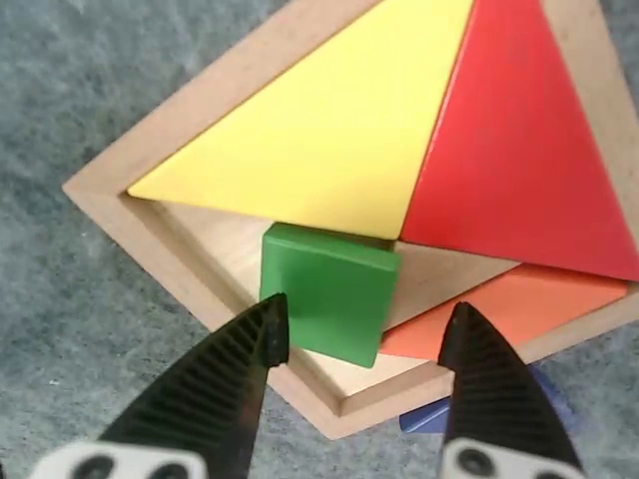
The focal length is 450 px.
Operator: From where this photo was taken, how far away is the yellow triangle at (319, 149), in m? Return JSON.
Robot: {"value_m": 0.112}
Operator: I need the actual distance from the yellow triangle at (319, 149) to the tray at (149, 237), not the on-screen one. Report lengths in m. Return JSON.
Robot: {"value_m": 0.054}
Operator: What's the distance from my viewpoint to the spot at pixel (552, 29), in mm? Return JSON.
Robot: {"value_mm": 94}
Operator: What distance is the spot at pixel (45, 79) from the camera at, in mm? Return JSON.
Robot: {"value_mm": 113}
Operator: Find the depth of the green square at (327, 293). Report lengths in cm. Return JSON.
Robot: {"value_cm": 12.7}
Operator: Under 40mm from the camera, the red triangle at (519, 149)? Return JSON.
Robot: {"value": false}
